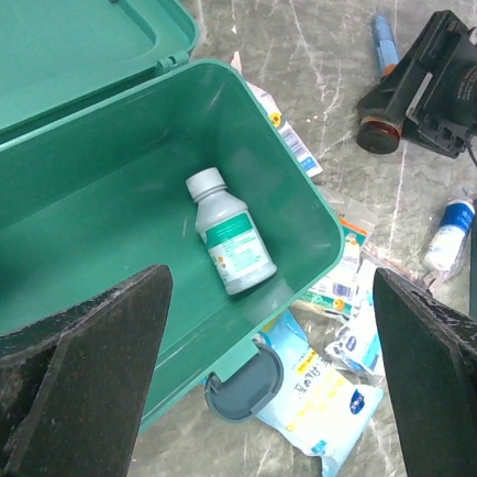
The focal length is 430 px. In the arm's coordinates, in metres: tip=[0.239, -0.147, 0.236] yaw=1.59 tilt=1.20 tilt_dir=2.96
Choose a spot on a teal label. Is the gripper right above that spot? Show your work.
Teal label: pixel (229, 246)
Spot straight below the gripper: (165, 316)
Offset right in the picture ≈ 0.036 m
Offset up in the picture ≈ 0.051 m
Picture right, in the arm's axes = (cos(yaw), sin(yaw)) = (cos(1.59), sin(1.59)) = (-0.019, 1.000)
Picture up, in the arm's axes = (-sin(yaw), cos(yaw)) = (-1.000, -0.019)
Move = offset right × picture right + offset up × picture up = 0.036 × (-0.019, 1.000) + 0.051 × (-1.000, -0.019) = (-0.052, 0.035) m
New position = tip + move = (0.239, -0.147) + (-0.052, 0.035) = (0.187, -0.112) m
Distance to move = √((-0.052)² + 0.035²) = 0.063 m
Lined up (within 0.02 m)? 0.063 ≥ 0.02, so no
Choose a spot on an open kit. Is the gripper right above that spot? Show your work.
Open kit: pixel (69, 211)
Spot straight below the gripper: (165, 316)
Offset right in the picture ≈ -0.080 m
Offset up in the picture ≈ 0.076 m
Picture right, in the arm's axes = (cos(yaw), sin(yaw)) = (cos(1.59), sin(1.59)) = (-0.019, 1.000)
Picture up, in the arm's axes = (-sin(yaw), cos(yaw)) = (-1.000, -0.019)
Move = offset right × picture right + offset up × picture up = -0.080 × (-0.019, 1.000) + 0.076 × (-1.000, -0.019) = (-0.074, -0.081) m
New position = tip + move = (0.239, -0.147) + (-0.074, -0.081) = (0.165, -0.228) m
Distance to move = √((-0.074)² + (-0.081)²) = 0.110 m
Lined up (within 0.02 m)? 0.110 ≥ 0.02, so no
